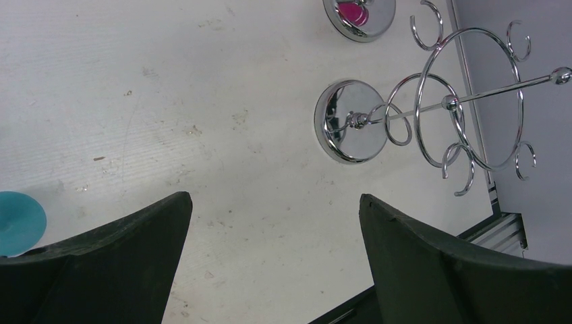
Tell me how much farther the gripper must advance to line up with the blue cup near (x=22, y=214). 0.083 meters
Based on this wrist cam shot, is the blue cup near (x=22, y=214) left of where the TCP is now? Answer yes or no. Yes
